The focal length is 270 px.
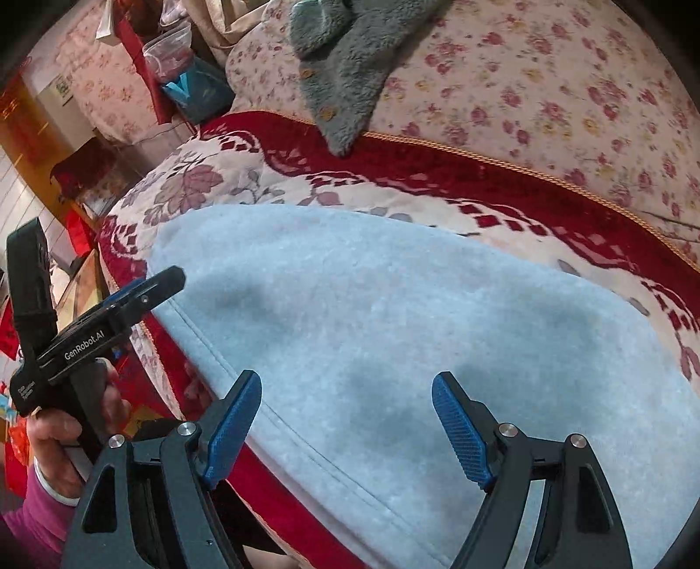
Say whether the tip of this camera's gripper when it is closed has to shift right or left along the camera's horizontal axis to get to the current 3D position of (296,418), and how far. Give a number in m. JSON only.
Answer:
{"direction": "left", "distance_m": 0.033}

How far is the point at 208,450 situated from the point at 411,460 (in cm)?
11.6

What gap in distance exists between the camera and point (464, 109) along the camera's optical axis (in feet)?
0.93

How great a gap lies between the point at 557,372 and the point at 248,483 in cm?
24.5

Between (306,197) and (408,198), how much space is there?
15.9 cm

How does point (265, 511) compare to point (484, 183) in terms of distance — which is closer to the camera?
point (265, 511)

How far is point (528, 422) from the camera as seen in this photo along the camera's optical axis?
0.366 ft

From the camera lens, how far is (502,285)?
0.16 metres

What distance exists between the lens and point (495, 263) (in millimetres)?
169

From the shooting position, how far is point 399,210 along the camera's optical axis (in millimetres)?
299

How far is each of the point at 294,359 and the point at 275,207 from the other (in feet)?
0.55

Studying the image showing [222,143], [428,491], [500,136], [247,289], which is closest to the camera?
[428,491]

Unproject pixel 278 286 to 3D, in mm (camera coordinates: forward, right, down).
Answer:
(214, -55, -11)

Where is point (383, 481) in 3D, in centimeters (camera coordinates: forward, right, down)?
(12.8, 2.1, 10.4)

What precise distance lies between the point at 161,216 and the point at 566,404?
0.60m

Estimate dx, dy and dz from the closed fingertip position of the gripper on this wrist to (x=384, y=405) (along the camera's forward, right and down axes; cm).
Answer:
(2.5, 2.2, 2.7)

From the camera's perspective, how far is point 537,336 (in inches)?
5.21

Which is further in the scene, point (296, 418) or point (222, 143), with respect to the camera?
point (222, 143)

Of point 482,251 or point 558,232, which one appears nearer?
point 482,251

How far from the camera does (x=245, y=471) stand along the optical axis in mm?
187

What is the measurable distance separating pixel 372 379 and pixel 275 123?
56.7 centimetres

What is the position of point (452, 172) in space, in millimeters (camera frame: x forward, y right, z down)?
(334, 153, -185)

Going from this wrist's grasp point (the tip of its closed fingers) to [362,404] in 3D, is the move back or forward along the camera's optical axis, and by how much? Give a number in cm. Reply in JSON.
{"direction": "forward", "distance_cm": 3.0}

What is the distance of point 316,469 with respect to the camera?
0.14 m

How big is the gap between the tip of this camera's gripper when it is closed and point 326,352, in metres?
0.06

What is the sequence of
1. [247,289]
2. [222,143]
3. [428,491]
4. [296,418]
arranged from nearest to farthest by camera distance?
[428,491], [296,418], [247,289], [222,143]

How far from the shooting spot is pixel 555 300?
13.7 cm
